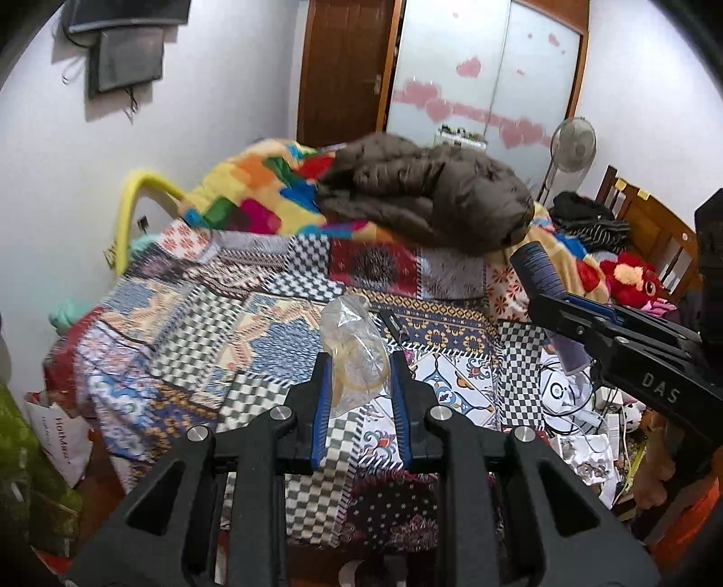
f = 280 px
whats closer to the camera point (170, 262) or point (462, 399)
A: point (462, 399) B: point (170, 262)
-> A: point (462, 399)
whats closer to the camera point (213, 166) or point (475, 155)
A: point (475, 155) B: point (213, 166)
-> A: point (475, 155)
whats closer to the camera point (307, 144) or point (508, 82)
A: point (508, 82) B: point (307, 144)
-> A: point (508, 82)
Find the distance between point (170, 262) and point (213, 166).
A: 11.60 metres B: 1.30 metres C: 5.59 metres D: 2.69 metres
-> B: 1.30 metres
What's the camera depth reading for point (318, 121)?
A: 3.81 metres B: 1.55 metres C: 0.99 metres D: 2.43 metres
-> D: 2.43 metres
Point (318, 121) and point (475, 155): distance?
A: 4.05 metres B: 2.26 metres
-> B: 2.26 metres
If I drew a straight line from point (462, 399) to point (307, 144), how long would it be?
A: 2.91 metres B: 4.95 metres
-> A: 2.91 metres
